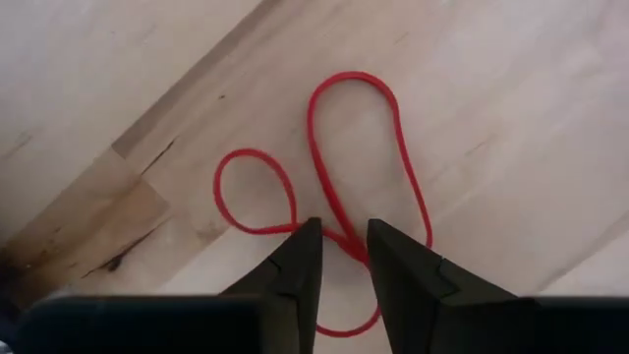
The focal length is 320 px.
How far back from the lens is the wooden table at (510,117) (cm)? Depth: 9.9 cm.
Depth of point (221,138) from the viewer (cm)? The depth is 9.9 cm.
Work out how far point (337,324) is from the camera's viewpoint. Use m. It's roughly 0.112 m from the lens.
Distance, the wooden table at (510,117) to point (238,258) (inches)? Just about 3.9 in.
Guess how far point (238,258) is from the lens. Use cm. 10.6 cm, roughly.
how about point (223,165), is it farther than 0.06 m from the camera yes
